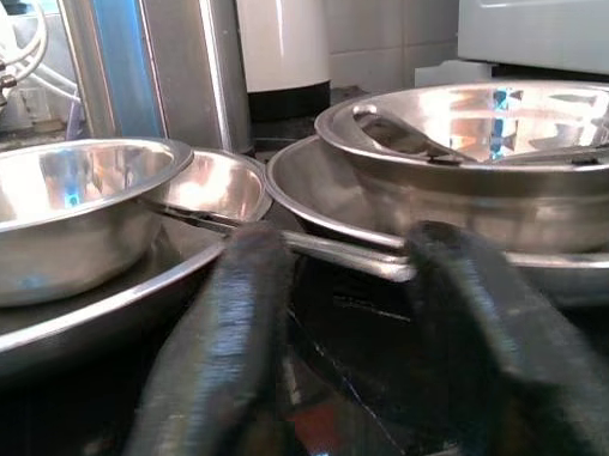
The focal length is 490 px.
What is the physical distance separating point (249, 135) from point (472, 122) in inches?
6.26

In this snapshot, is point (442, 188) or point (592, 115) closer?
point (442, 188)

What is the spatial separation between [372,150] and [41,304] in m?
0.144

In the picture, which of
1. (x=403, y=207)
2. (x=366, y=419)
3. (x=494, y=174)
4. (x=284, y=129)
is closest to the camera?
(x=366, y=419)

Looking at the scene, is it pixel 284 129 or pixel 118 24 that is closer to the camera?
pixel 118 24

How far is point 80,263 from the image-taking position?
6.85 inches

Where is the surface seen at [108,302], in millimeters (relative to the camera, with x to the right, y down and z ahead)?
(-52, 19, 125)

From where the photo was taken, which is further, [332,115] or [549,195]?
[332,115]

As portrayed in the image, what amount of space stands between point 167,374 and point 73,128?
1.724ft

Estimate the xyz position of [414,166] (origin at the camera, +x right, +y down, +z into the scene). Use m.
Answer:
(0.037, -0.021, 0.163)

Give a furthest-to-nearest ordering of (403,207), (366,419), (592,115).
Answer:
(592,115) > (403,207) > (366,419)

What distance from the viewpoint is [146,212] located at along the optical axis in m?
0.180

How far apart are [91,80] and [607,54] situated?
0.354m

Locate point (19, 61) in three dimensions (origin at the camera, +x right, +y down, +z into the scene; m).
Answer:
(-0.251, -0.147, 0.405)

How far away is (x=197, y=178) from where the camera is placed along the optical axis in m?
0.226

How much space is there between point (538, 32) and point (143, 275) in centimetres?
37.5

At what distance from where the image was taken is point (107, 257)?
7.11 inches

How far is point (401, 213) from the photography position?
182mm

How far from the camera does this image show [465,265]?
0.249 ft

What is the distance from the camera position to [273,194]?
0.179 meters

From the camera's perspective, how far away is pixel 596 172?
0.141 metres

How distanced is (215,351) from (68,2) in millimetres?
297

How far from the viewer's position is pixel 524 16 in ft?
1.330
